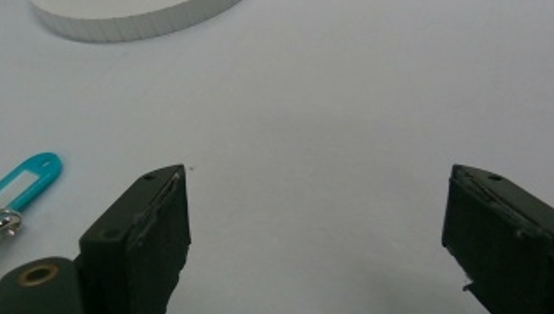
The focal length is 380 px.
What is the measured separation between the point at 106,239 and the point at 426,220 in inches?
4.45

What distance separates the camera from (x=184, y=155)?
6.73 inches

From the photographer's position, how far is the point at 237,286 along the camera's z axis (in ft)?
0.433

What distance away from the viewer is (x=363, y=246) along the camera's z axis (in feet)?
0.445

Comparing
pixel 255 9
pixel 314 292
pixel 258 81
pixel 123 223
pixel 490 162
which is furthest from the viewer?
pixel 255 9

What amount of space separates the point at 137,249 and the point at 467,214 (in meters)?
0.070

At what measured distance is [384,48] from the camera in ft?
0.655

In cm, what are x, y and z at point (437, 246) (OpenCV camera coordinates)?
(5.7, 3.2, 13.3)

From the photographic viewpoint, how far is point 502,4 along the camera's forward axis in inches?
8.33

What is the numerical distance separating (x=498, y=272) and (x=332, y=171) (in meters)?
0.086

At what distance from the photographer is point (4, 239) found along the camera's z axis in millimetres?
153

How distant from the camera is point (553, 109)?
0.536ft

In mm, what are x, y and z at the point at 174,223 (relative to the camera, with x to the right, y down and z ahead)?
(-23, 15, 86)

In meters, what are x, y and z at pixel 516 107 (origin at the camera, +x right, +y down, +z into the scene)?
(0.106, -0.022, 0.166)

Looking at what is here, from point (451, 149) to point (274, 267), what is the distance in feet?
0.287

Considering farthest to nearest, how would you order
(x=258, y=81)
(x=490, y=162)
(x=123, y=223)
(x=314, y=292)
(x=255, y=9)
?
(x=255, y=9) → (x=258, y=81) → (x=490, y=162) → (x=314, y=292) → (x=123, y=223)

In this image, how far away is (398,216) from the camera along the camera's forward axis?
14.1 centimetres

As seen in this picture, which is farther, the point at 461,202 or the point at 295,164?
the point at 295,164

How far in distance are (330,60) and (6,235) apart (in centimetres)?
16.4

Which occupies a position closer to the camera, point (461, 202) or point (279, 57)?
point (461, 202)

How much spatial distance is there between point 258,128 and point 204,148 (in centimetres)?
2.6

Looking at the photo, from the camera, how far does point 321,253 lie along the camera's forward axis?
136 millimetres

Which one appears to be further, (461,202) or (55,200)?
(55,200)
